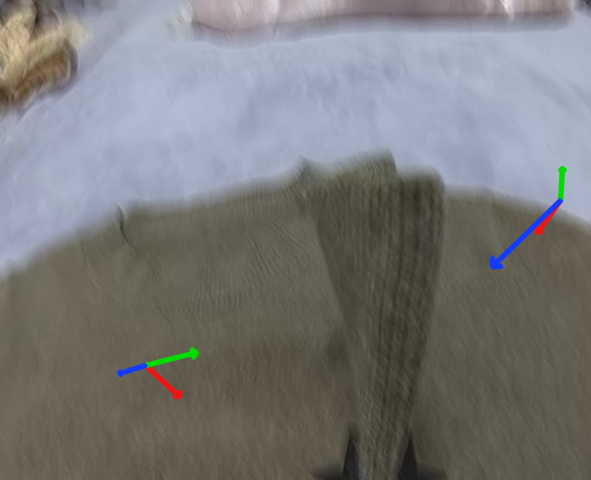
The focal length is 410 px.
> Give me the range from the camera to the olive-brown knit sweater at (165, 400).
Measured from the camera, the olive-brown knit sweater at (165, 400) is 6.4 inches away.
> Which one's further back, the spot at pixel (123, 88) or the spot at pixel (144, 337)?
Of the spot at pixel (123, 88) and the spot at pixel (144, 337), the more distant from the viewpoint is the spot at pixel (123, 88).
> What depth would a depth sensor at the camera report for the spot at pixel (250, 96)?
In camera coordinates, the spot at pixel (250, 96) has a depth of 14.2 inches.
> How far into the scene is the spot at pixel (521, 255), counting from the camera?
From where the picture was taken, the spot at pixel (521, 255) is about 7.2 inches away.
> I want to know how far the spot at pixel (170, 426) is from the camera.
The range from the camera to the spot at pixel (170, 426) is 6.0 inches.
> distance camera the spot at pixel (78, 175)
The spot at pixel (78, 175) appears at a camera distance of 13.2 inches.
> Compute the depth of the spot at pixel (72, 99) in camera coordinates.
The camera sees the spot at pixel (72, 99) at a depth of 19.9 inches.
